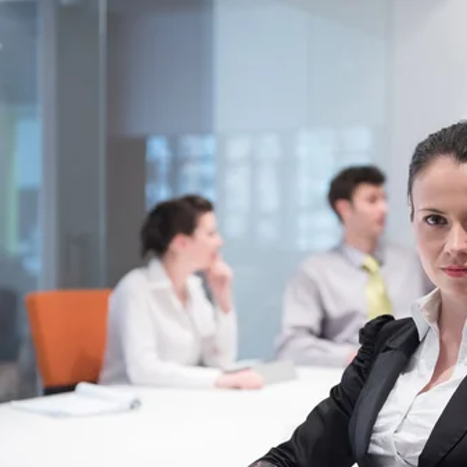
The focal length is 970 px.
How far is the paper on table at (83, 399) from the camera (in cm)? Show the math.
Opposite edges: (11, 404), (139, 397)
Physical span ~ 36.5 cm
Apparent span = sqrt((139 - 11)**2 + (404 - 397)**2) = 128 px
Distance = focal length * physical span / apparent span = 970 * 36.5 / 128 = 276.6 cm
